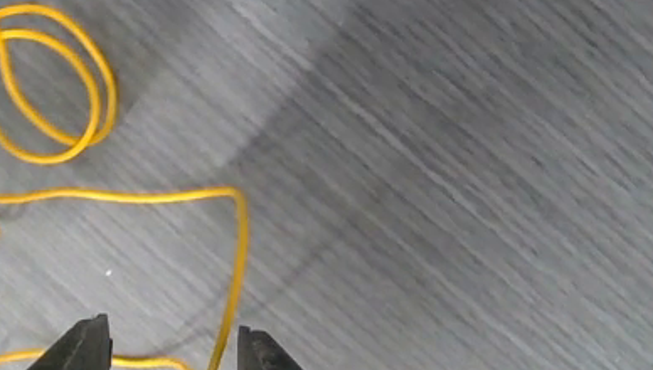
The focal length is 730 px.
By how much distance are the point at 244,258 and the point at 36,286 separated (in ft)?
0.223

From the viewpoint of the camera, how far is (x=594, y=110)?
0.532 feet

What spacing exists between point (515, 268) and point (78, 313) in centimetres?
12.0

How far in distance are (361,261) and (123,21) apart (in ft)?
0.270

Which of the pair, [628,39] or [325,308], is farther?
[325,308]

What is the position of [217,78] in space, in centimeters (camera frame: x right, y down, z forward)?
(-2.6, -2.5, 17.5)

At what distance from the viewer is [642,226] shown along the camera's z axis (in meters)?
0.167

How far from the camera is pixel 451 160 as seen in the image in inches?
6.72

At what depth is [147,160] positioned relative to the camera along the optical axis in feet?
0.607

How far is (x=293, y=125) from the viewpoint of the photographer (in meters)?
0.175

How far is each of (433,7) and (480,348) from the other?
81 mm

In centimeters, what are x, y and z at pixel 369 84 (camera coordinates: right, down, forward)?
(0.9, -2.2, 16.9)

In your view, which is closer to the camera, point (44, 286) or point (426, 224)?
point (426, 224)

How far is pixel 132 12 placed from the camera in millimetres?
174

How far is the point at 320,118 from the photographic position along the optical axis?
174mm

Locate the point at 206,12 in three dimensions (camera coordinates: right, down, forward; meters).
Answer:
(-0.028, -0.040, 0.171)

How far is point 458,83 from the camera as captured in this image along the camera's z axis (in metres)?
0.166

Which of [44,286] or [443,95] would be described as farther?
[44,286]

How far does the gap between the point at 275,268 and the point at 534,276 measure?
2.38 inches

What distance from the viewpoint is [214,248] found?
0.620 ft

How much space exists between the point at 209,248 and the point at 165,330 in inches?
1.20
